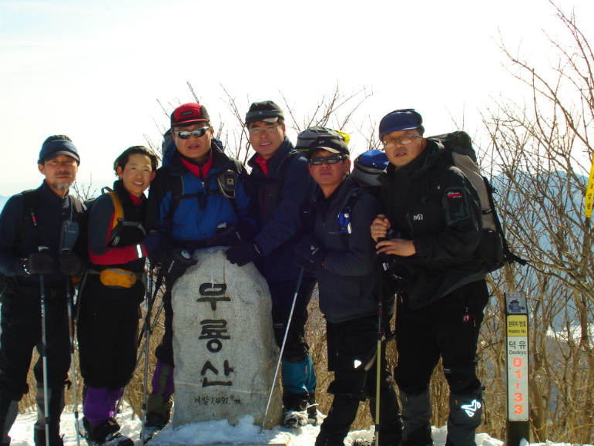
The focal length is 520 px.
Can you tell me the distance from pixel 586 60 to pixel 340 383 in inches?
128

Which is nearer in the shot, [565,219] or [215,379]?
[215,379]

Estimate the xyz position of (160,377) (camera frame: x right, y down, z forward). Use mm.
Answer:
(-1165, 1319, 4380)

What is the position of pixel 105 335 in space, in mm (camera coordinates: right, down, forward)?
(-1428, 834, 3809)

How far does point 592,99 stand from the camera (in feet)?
14.4

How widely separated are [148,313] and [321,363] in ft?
14.3

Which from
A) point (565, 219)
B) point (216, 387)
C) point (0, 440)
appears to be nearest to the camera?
point (0, 440)

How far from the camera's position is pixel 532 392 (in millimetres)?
6580

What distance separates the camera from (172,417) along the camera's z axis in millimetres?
4131

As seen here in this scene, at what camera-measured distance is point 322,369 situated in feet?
26.0

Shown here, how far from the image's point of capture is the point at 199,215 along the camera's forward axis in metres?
4.09

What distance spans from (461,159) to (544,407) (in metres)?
4.86

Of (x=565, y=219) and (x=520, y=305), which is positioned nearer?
(x=520, y=305)

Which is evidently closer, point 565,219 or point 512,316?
point 512,316

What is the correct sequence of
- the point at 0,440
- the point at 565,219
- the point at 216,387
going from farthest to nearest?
the point at 565,219, the point at 216,387, the point at 0,440

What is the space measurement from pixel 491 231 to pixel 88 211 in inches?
114

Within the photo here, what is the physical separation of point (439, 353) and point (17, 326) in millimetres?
2885

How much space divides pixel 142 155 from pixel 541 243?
417 cm

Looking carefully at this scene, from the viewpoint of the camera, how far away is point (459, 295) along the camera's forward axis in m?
3.36

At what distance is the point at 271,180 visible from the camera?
4.24 m

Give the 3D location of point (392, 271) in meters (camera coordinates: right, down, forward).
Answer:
(0.64, 0.32, 3.53)

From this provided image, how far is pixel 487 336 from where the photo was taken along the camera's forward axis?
22.4ft

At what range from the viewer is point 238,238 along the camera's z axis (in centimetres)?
414
